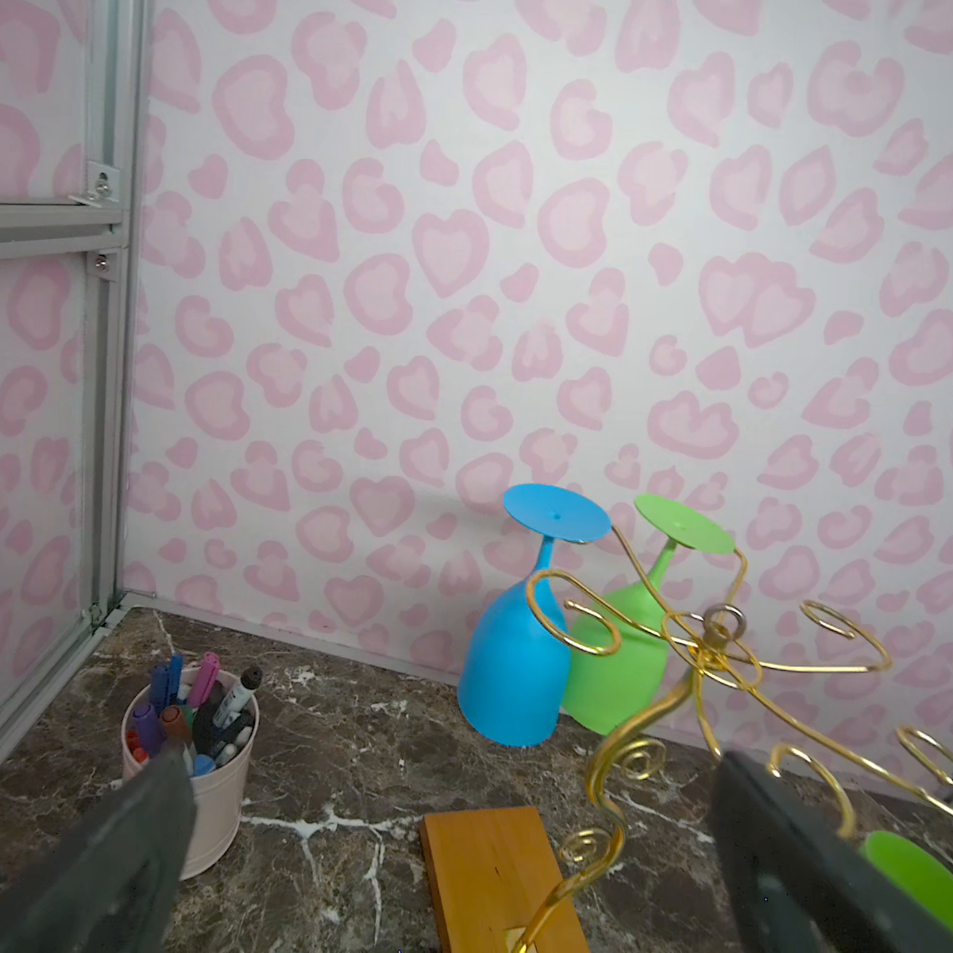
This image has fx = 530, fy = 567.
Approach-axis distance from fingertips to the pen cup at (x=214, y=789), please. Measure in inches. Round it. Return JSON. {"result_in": 7}
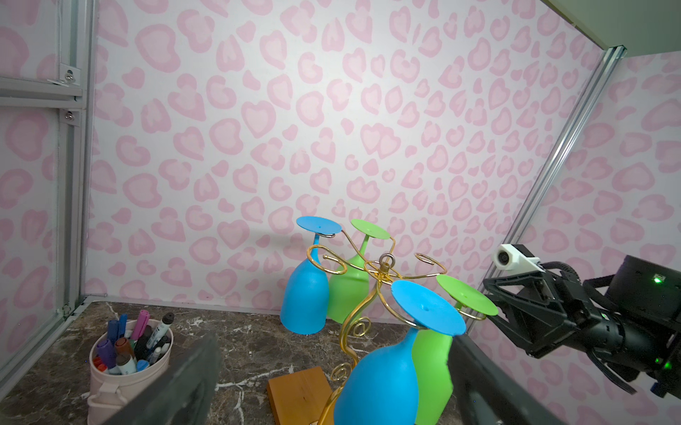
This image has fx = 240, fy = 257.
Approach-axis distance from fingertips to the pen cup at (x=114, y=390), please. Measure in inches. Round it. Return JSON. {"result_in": 4}
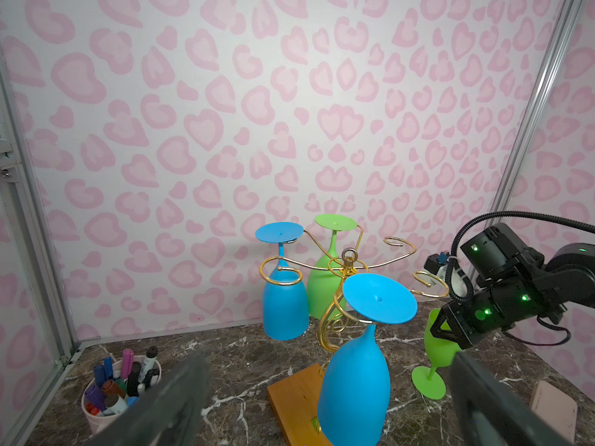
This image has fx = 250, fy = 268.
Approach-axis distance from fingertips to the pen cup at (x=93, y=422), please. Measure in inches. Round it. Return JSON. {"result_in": 5}
